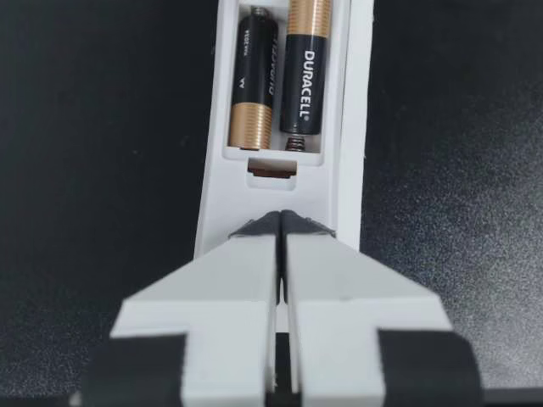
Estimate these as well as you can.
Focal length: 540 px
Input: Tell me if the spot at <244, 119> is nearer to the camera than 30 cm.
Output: yep
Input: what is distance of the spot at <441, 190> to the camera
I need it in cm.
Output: 20.2
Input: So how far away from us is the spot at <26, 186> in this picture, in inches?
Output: 7.9
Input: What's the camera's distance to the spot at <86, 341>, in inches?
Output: 7.5
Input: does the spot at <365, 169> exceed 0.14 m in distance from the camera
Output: yep
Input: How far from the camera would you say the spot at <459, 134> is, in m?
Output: 0.205
